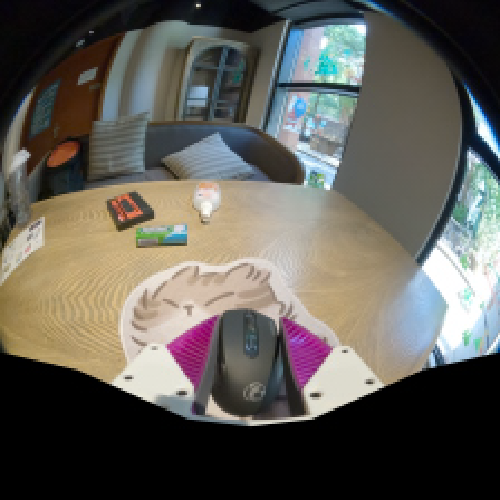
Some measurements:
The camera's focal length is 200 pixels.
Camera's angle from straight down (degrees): 51
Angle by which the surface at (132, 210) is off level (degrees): 1
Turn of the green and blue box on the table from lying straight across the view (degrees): 18
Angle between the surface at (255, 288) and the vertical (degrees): 89
